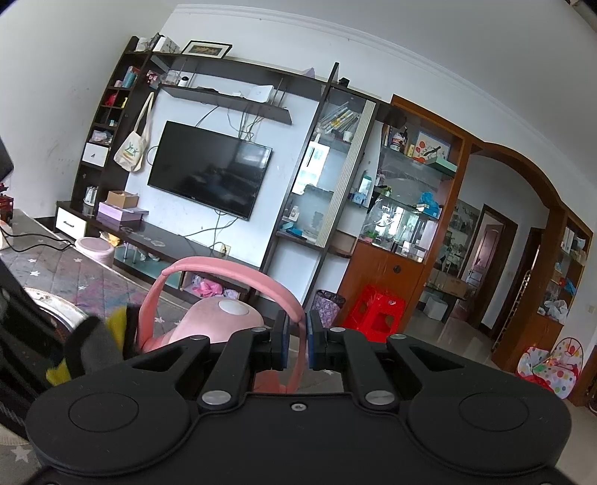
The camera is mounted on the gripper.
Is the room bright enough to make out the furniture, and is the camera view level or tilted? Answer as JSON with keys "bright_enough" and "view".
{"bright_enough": true, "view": "tilted"}

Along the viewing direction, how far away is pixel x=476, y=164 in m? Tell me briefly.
Close to 3.58m.

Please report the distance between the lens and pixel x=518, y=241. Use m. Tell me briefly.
Roughly 3.92m from the viewpoint.

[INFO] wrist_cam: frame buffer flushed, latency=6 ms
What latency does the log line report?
The log line reports a latency of 6 ms.

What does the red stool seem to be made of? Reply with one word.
Plastic

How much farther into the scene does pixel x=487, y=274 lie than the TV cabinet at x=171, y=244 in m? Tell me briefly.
That's about 2.30m.

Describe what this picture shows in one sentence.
A tilted wide-angle view of a living room shows a wall-mounted TV, dark shelving, wooden display cabinets and an archway, with a black gripper and a pink curved handle in the foreground.

